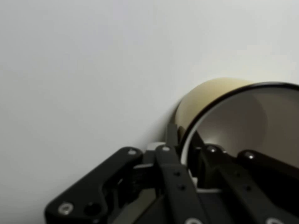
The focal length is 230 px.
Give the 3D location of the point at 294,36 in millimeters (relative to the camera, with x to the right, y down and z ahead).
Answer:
(121, -64, 198)

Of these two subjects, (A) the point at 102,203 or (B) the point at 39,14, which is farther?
(B) the point at 39,14

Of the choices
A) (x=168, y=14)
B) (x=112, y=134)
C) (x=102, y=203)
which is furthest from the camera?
(x=112, y=134)

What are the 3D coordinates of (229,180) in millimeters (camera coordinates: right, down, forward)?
(33, 28, 95)

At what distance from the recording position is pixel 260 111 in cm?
19.3

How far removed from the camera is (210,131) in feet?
0.712

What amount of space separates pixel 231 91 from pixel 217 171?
0.055 meters

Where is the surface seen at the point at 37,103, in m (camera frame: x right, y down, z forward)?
(-0.108, -0.008, 0.215)

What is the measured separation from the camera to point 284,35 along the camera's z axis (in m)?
0.198

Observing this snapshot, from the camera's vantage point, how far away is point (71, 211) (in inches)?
3.23

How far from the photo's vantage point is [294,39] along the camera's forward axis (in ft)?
0.651

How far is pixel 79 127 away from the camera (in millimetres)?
221

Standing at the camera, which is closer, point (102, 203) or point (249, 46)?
point (102, 203)

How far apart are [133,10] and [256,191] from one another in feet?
0.541

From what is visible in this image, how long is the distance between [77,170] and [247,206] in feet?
0.627

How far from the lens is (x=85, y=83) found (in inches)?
8.24

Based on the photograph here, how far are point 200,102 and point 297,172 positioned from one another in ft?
0.228

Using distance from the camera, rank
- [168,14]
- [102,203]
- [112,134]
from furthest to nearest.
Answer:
[112,134] > [168,14] > [102,203]

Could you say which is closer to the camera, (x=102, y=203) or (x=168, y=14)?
(x=102, y=203)

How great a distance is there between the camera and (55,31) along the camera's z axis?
0.649 feet

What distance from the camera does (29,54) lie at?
0.203m

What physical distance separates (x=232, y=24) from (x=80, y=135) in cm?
17.1

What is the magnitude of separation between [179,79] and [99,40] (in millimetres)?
79
